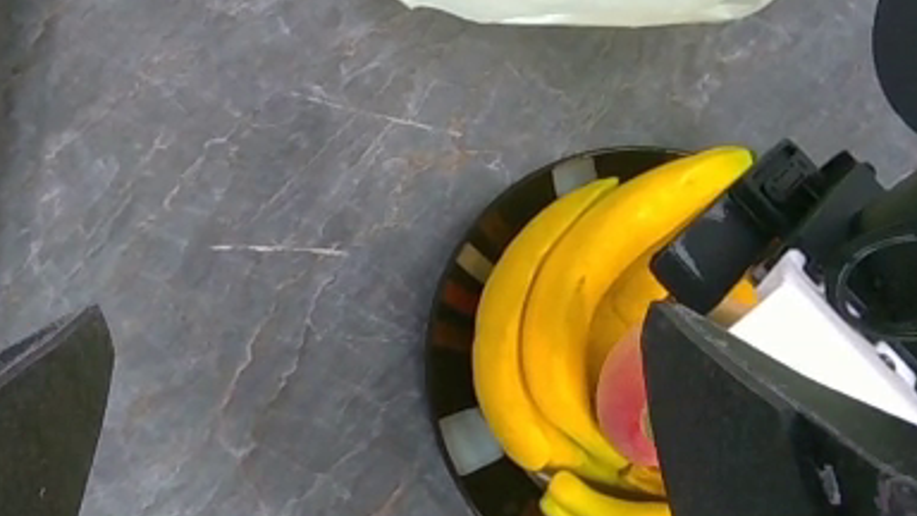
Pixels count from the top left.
hand lateral shift for the yellow fruit at (x=517, y=421): Right by 6 cm
forward reach from fingertips to the yellow fruit at (x=517, y=421): 10 cm
